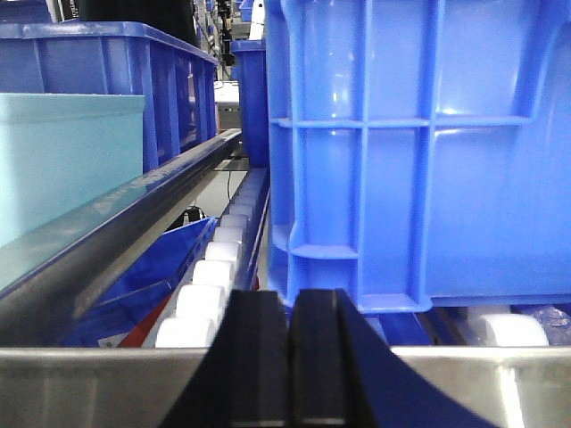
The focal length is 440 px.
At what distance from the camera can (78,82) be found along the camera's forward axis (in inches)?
18.90

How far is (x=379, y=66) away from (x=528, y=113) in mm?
73

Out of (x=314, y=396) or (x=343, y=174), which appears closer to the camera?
(x=314, y=396)

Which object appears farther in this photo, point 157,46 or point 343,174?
point 157,46

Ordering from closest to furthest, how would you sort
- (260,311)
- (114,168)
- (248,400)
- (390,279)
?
1. (248,400)
2. (260,311)
3. (390,279)
4. (114,168)

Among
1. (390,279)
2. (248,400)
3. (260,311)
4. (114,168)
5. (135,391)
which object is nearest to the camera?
(248,400)

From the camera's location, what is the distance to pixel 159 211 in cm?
42.0

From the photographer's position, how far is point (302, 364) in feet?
0.266

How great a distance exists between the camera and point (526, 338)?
22.9 centimetres

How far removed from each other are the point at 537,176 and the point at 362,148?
9.1 centimetres

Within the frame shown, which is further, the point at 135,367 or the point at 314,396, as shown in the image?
the point at 135,367

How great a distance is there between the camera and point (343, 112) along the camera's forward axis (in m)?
0.207

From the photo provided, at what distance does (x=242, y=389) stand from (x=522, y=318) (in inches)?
8.75

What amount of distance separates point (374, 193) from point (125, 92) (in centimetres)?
36.1

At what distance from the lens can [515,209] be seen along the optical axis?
0.226 meters

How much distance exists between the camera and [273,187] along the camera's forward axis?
255 millimetres

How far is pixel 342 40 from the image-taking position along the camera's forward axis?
200 mm

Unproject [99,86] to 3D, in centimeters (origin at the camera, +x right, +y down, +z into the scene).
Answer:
(-20.2, -12.3, 48.3)

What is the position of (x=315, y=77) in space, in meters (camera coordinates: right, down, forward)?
(0.014, -0.057, 0.205)

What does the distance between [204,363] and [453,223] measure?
181 mm

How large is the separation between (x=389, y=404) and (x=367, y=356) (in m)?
0.014

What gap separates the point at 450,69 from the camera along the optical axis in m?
0.202

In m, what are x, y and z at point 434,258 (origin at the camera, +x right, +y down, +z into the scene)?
(0.079, 0.031, 0.234)
